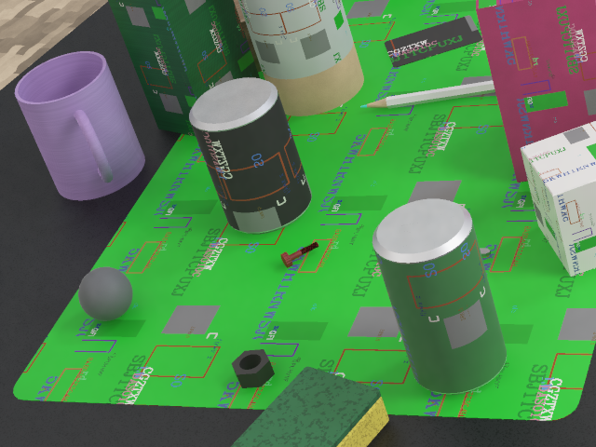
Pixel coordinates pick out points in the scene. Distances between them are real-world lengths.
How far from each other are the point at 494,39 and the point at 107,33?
0.62 meters

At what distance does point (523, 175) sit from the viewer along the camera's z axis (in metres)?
1.19

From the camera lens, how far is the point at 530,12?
1.11 m

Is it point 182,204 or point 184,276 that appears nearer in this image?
point 184,276

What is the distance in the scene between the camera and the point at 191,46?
1345 millimetres

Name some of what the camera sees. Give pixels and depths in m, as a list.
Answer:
- ball (105, 293): 1.173 m
- can (440, 295): 0.967 m

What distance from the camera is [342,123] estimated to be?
1346 millimetres

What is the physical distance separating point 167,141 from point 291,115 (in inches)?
4.79

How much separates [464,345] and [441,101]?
0.39m

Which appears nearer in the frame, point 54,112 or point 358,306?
point 358,306

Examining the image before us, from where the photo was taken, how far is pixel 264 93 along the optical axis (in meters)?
1.20

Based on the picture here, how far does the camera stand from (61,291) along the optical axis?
4.115 feet

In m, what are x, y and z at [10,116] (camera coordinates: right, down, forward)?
(-0.292, -0.108, 1.538)

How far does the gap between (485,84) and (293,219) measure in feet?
0.71

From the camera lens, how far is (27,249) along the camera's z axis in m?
1.32

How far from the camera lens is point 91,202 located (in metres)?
1.36

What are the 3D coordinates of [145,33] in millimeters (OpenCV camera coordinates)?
(-136, -170, 1347)

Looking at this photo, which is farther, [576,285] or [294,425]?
[576,285]
